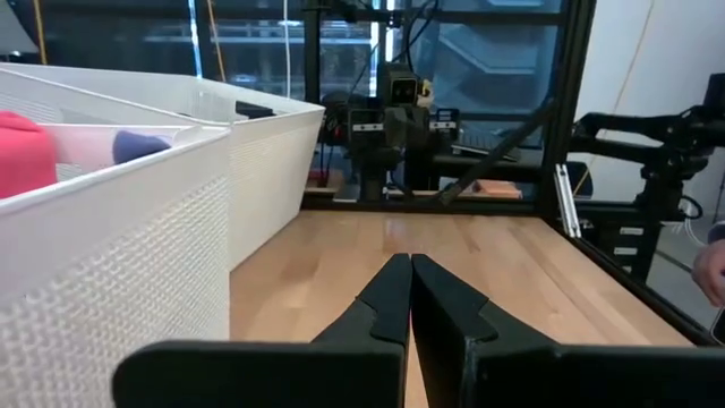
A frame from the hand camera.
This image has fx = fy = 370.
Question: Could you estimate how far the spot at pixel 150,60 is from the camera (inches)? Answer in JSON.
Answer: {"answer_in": 98.0}

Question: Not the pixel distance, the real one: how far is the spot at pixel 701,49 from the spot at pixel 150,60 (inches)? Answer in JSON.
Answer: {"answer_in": 133.4}

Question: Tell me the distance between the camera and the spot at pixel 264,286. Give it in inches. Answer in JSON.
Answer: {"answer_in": 18.5}

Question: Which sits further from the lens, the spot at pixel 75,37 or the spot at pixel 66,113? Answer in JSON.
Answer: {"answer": "spot at pixel 75,37"}

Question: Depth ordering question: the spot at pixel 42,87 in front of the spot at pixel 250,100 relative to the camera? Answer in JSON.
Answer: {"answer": true}

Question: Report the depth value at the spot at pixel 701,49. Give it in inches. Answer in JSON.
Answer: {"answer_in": 79.9}

